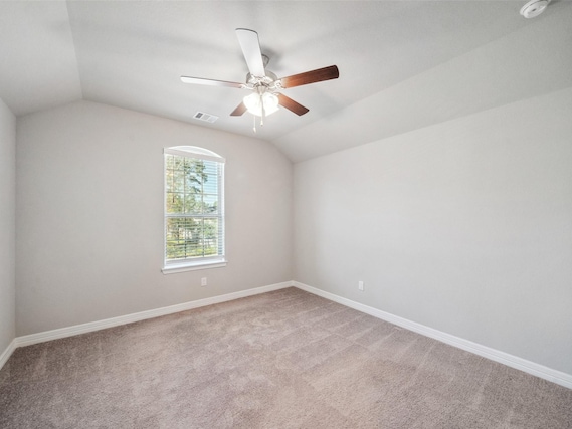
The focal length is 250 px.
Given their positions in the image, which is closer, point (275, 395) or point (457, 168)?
point (275, 395)

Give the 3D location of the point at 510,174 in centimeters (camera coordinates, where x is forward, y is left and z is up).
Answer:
(240, -212, 38)

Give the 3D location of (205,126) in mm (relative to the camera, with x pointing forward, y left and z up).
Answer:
(3750, 1226, 1344)

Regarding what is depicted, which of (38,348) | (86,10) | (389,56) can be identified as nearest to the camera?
(86,10)

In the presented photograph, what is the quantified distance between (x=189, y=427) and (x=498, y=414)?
7.06ft

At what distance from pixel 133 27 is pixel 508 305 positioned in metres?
3.96

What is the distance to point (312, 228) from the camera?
4510mm

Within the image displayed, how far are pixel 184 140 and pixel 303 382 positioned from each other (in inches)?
132

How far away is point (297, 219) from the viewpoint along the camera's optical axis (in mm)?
4794

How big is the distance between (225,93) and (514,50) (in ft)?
8.41

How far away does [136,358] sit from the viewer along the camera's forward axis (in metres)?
2.41

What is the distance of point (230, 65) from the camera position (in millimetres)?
2225

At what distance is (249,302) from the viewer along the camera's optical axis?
3925 millimetres

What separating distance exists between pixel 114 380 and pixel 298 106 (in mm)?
2914

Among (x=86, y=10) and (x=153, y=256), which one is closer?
(x=86, y=10)

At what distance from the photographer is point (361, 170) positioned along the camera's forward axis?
3.69m

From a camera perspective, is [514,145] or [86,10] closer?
[86,10]

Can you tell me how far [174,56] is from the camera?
6.90 ft

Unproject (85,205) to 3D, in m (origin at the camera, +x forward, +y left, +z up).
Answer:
(2.93, 2.40, 0.11)

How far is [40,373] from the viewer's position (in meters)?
2.15

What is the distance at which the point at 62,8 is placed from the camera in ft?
5.12

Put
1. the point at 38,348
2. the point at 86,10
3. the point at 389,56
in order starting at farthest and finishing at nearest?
the point at 38,348 > the point at 389,56 > the point at 86,10

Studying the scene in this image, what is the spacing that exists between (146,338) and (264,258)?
216 cm
